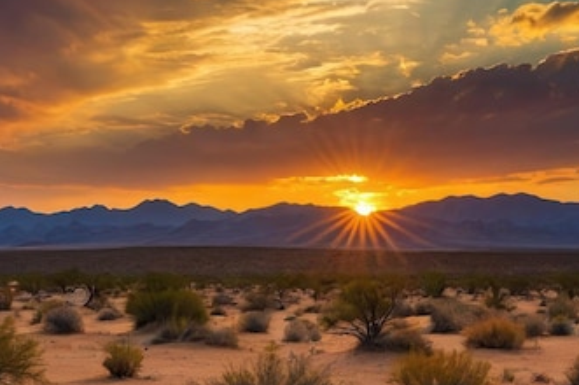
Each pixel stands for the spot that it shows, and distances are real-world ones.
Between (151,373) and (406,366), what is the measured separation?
9426 mm

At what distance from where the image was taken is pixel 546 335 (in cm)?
3282

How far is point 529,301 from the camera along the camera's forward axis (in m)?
51.8

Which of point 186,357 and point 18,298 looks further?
point 18,298

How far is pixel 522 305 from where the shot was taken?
4884 centimetres

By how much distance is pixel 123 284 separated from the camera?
200 feet

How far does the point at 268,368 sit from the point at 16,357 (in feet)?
13.7

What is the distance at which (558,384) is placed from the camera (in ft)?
68.9

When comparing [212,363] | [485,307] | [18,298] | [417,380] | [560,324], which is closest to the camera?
[417,380]

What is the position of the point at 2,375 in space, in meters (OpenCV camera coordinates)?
(-4.31, 2.74, 15.25)

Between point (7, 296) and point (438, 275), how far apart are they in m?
22.6

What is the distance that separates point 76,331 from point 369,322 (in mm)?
10945

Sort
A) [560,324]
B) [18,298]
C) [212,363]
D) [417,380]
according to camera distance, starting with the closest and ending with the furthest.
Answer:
[417,380]
[212,363]
[560,324]
[18,298]

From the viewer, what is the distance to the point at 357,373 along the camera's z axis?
2317 cm

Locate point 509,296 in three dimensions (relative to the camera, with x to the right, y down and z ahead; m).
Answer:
(12.31, 5.81, 55.91)

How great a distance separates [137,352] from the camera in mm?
22480

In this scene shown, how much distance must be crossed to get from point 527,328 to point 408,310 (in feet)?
30.4

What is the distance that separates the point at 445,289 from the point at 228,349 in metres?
33.9

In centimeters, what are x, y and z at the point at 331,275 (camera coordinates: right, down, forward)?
(281, 553, 6688)

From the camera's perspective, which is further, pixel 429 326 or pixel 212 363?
pixel 429 326

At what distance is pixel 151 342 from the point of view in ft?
98.5

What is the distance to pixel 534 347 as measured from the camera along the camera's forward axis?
94.2 ft

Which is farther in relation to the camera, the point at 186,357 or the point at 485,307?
the point at 485,307
